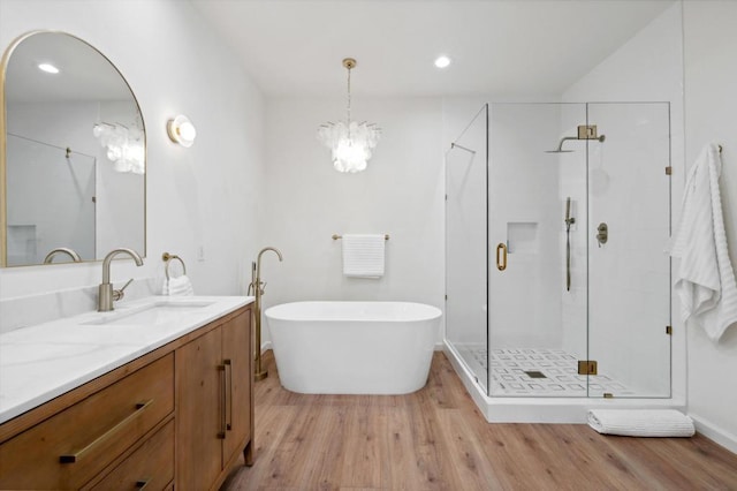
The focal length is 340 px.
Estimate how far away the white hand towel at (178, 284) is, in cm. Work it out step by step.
Edges: (162, 288), (193, 288)
Actual span ≈ 15.8 cm
Span in the image = 193 - 162 = 31 px
Depth = focal length × actual span / span in the image = 340 × 15.8 / 31 = 173.3 cm
